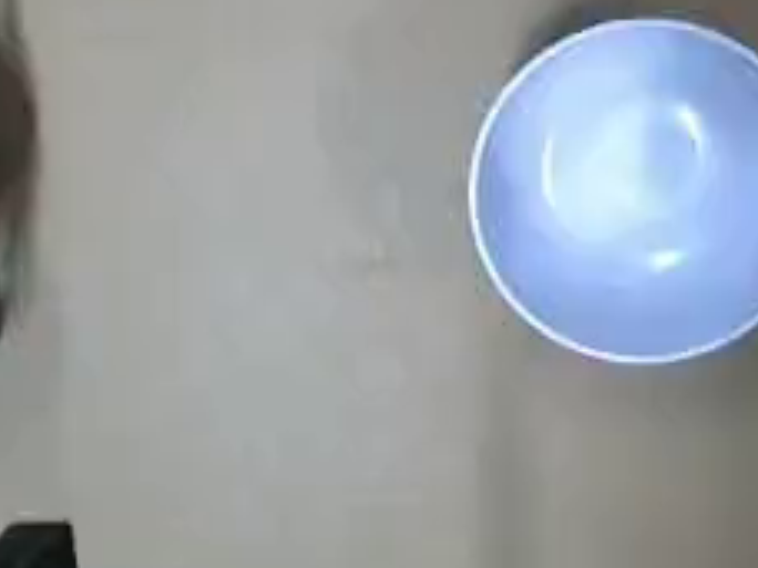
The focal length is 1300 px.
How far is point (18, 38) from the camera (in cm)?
53.4
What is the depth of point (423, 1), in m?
0.53
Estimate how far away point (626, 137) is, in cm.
52.5
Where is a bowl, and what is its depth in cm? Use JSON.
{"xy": [643, 164], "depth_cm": 52.5}
